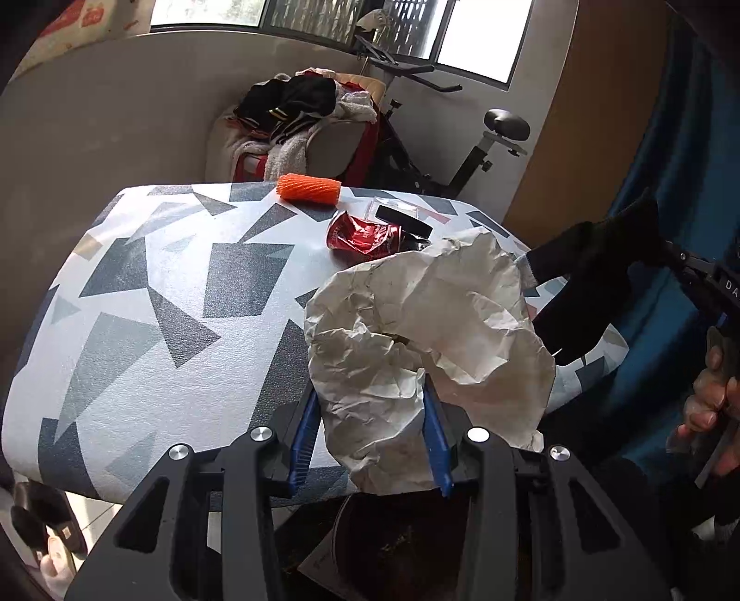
**Question:** Taking pixel (318, 96) as the closer one, how much farther is pixel (524, 111)?
**Answer:** 23.7 centimeters

**Question:** What's the range from the camera to pixel (276, 383)?
**Answer:** 22.7 centimeters

**Question:** nearer the camera? pixel (351, 295) or pixel (578, 475)
**Answer:** Pixel (578, 475)

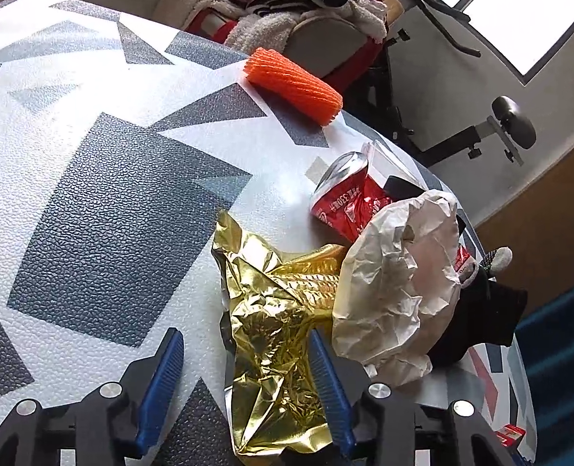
**Question:** Taking pixel (387, 353) as the closer one, how much farther is pixel (424, 205)?
**Answer:** 2.8 centimeters

**Question:** What's the range from the camera to pixel (318, 384)?
**Answer:** 9.6 centimeters

**Question:** nearer the camera? pixel (435, 68) or pixel (20, 339)
**Answer:** Pixel (20, 339)

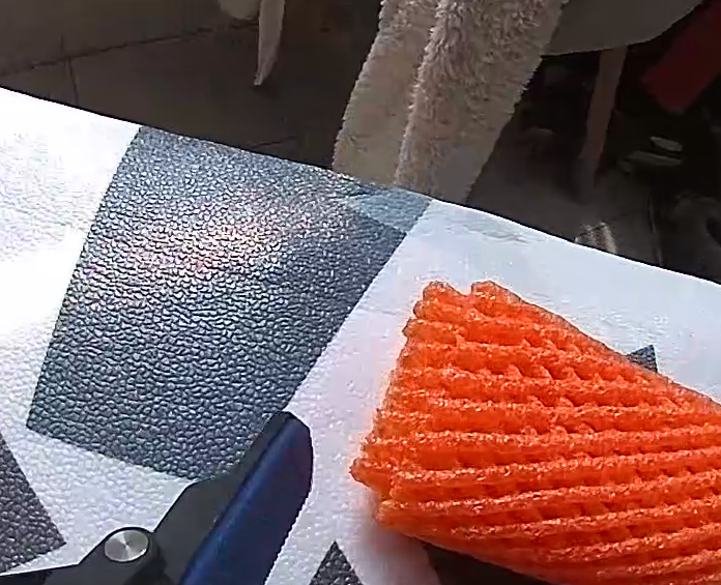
**Question:** What's the range from the camera to pixel (692, 406)?
**Answer:** 15.9 centimeters

**Question:** nearer the camera? pixel (200, 154) or pixel (514, 368)
**Answer:** Pixel (514, 368)

